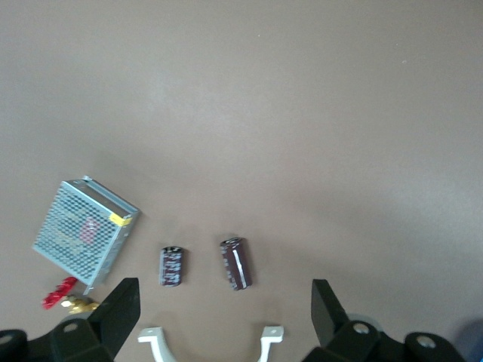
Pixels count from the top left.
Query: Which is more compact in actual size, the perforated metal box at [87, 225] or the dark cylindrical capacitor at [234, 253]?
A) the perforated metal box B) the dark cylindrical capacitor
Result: B)
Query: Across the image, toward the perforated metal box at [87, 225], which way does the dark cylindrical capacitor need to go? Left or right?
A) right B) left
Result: B)
